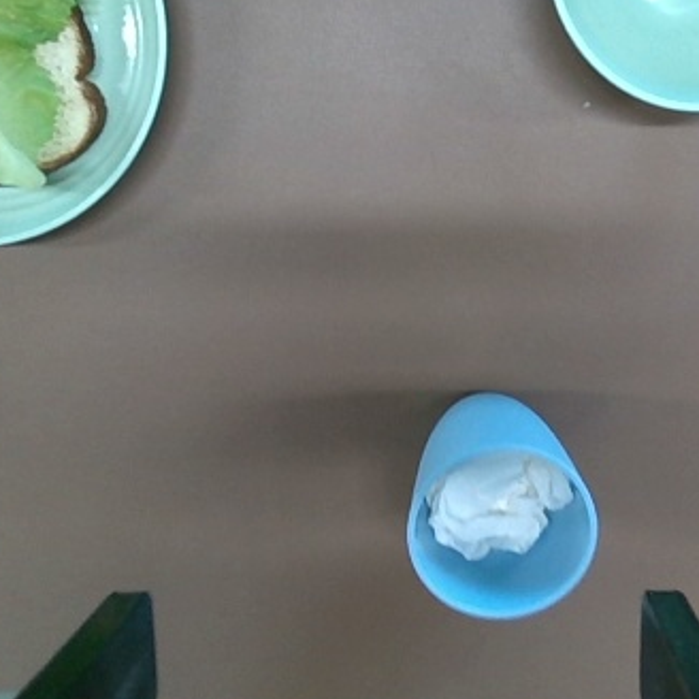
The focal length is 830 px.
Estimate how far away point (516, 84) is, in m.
0.40
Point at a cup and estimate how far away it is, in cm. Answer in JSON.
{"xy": [504, 584], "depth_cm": 37.3}
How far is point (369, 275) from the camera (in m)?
0.42
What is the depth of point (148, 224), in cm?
41.0
